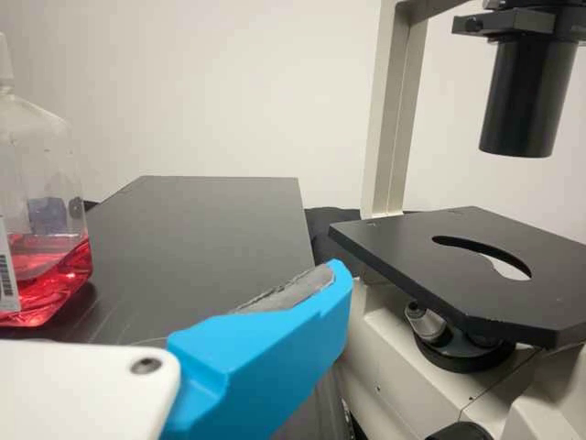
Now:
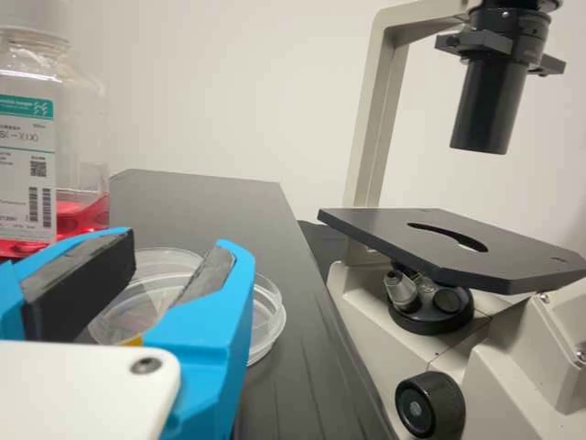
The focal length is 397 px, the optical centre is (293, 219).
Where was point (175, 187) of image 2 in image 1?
[183, 198]
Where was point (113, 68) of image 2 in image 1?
[122, 68]
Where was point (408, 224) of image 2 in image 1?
[434, 239]
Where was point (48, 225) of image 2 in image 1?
[9, 292]
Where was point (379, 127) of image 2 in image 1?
[397, 122]
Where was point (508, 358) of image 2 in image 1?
[558, 415]
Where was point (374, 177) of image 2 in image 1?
[394, 178]
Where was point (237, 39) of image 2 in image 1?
[245, 24]
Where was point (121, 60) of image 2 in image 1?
[128, 60]
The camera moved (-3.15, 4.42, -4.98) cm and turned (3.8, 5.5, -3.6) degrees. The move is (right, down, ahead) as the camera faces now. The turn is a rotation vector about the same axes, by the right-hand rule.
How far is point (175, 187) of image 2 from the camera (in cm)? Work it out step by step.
Match in image 1: (183, 198)
Lens distortion: small
Without the rotation = (183, 198) rotated by (-3.8, -5.5, 3.6) degrees = (142, 216)
Disparity in x = 142 - 175 = -33 px
Pixels from centre = 142 - 293 = -151 px
Depth = (focal length × move right - pixels from centre × move ahead) / disparity = (397 × (-3.15) - (-151) × (-4.98)) / (-33) = (-1250.55 - 751.98) / (-33) = -2002.53 / (-33) = 60.7 cm
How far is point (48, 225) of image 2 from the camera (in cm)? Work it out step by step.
Match in image 1: (9, 292)
Lens distortion: small
Without the rotation = (9, 292) rotated by (-3.8, -5.5, 3.6) degrees = (-63, 306)
Disparity in x = -63 - 48 = -111 px
Pixels from centre = -63 - 293 = -356 px
Depth = (focal length × move right - pixels from centre × move ahead) / disparity = (397 × (-3.15) - (-356) × (-4.98)) / (-111) = (-1250.55 - 1772.88) / (-111) = -3023.43 / (-111) = 27.2 cm
